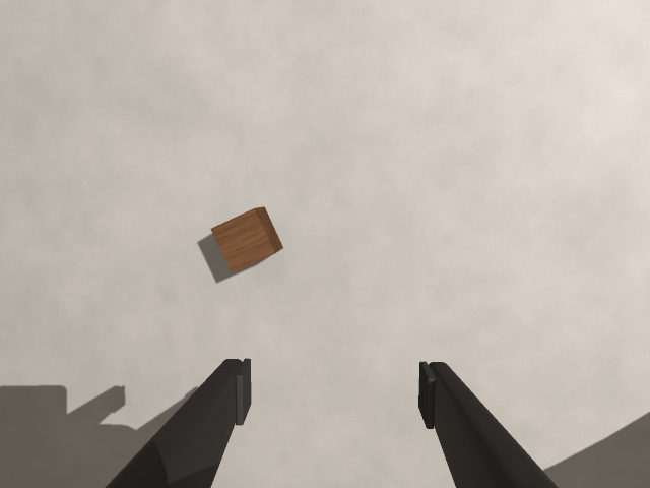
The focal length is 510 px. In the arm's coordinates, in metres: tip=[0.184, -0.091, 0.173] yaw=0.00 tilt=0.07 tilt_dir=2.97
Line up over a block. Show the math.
Block: at (247, 239)
Going straight down, the gripper lands at: (357, 264)
Offset right in the picture ≈ -0.076 m
Offset up in the picture ≈ 0.021 m
Picture right, in the arm's axes = (cos(yaw), sin(yaw)) = (cos(0.00), sin(0.00)) = (1.000, 0.000)
Picture up, in the arm's axes = (-sin(yaw), cos(yaw)) = (0.000, 1.000)
Move = offset right × picture right + offset up × picture up = -0.076 × (1.000, 0.000) + 0.021 × (0.000, 1.000) = (-0.076, 0.021) m
New position = tip + move = (0.184, -0.091) + (-0.076, 0.021) = (0.108, -0.070) m
Length of the move = √((-0.076)² + 0.021²) = 0.079 m
Lined up already (within 0.02 m)? 0.079 ≥ 0.02, so no
